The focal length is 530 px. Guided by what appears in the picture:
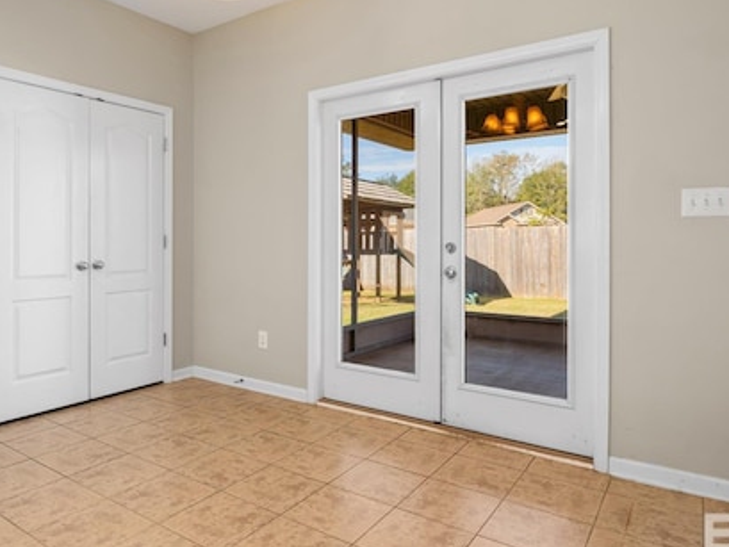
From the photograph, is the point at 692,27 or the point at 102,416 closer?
the point at 692,27

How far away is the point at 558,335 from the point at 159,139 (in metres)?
3.15

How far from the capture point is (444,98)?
3.19 meters

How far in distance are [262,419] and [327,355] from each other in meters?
0.64

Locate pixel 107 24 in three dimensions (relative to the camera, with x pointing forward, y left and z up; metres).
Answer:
(3.58, 1.87, 1.81)

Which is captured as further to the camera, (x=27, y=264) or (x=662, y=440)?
(x=27, y=264)

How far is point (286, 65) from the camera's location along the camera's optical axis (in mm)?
3738

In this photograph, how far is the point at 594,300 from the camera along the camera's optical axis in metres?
2.82

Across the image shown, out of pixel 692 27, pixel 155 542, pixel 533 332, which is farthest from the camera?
pixel 533 332

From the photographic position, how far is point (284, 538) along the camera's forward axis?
205cm

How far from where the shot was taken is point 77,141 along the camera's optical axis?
3416 millimetres

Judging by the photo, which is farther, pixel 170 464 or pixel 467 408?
pixel 467 408

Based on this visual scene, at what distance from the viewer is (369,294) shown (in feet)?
11.8

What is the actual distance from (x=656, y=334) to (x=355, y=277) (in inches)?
69.3

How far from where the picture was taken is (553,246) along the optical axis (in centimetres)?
296

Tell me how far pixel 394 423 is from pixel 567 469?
3.30 feet

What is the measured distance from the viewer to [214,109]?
414 centimetres

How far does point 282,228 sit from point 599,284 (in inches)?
82.5

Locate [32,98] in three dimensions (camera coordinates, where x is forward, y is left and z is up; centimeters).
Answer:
(316, 214, 113)

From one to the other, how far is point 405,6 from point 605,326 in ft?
7.14

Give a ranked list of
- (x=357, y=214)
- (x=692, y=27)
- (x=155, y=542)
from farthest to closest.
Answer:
(x=357, y=214) → (x=692, y=27) → (x=155, y=542)

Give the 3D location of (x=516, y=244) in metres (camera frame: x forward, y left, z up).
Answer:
(3.04, -0.83, 0.17)

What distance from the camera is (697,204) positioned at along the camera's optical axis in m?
2.52
